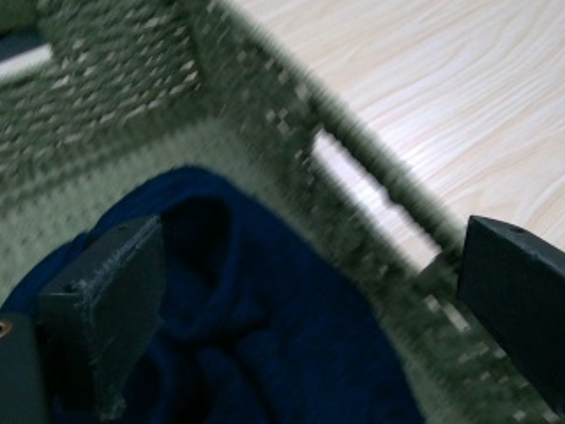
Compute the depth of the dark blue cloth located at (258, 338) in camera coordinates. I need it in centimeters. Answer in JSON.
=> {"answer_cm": 19}
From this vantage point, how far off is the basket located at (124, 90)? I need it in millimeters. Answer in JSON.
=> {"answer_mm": 295}
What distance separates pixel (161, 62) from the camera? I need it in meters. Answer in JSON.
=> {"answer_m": 0.30}
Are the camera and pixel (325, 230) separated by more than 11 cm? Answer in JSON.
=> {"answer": true}
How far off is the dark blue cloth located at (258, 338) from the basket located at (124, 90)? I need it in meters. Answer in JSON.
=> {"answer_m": 0.22}
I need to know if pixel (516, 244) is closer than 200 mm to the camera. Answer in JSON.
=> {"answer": true}
